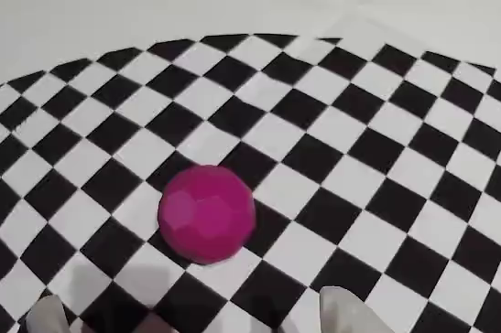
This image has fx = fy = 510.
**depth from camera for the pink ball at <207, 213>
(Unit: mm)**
161 millimetres

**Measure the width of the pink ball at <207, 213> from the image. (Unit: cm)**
3 centimetres

